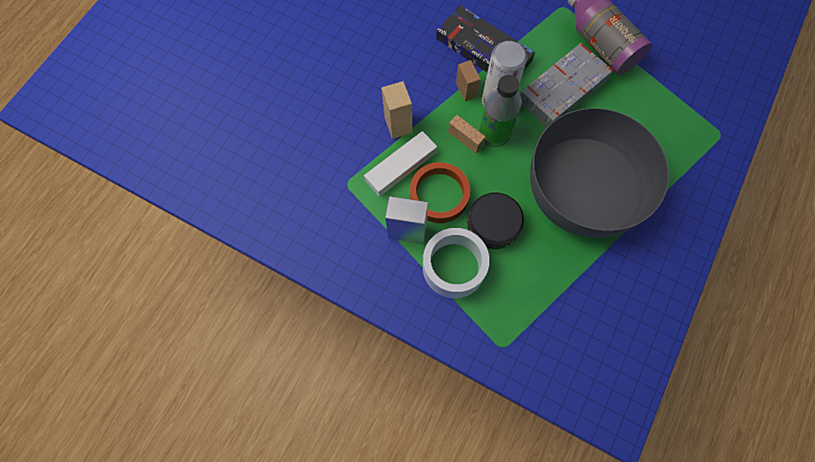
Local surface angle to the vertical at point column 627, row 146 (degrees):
19
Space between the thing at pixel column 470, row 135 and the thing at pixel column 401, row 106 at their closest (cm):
6.1
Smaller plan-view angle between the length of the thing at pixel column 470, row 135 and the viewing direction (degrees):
46
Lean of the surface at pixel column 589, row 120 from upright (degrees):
8
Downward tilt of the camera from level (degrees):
72
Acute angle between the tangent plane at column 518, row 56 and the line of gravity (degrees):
89
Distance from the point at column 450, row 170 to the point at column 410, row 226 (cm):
14.2
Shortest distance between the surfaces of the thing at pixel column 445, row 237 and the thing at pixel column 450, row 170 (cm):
2.6
